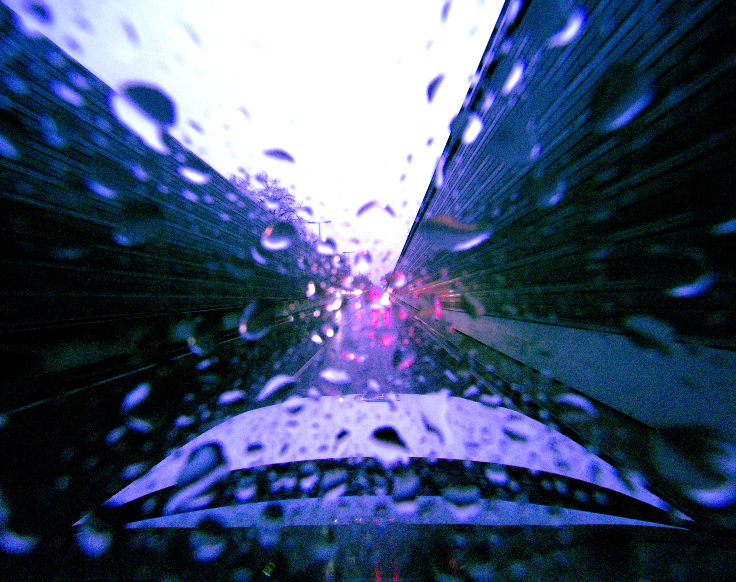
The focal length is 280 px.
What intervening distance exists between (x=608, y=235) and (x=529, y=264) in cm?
168

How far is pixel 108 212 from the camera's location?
19.5 feet

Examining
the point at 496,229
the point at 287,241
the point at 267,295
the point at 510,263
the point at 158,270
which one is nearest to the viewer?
the point at 510,263

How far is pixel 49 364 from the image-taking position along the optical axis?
15.2 feet

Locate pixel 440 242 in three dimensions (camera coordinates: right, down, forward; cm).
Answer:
(278, -192, 1136)

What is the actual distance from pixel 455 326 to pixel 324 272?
68.4 feet

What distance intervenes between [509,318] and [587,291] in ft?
6.65

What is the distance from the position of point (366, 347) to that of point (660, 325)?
19.3 ft

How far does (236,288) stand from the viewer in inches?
436

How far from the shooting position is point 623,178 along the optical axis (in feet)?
9.34

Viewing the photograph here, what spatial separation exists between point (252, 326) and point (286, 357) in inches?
236

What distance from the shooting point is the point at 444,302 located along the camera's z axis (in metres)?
10.9

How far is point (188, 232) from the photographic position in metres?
8.41

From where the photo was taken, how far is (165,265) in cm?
749

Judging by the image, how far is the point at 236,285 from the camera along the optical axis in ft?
36.2

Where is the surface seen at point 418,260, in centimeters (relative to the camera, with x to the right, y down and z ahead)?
(300, -189, 1830)

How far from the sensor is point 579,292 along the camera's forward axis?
3553mm

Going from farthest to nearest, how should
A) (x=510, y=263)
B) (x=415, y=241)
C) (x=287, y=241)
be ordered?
(x=415, y=241) → (x=287, y=241) → (x=510, y=263)

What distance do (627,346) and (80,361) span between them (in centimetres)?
839

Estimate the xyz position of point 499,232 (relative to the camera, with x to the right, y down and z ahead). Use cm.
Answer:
(264, -117, 574)

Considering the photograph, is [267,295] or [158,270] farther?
[267,295]

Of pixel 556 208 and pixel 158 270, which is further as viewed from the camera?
pixel 158 270
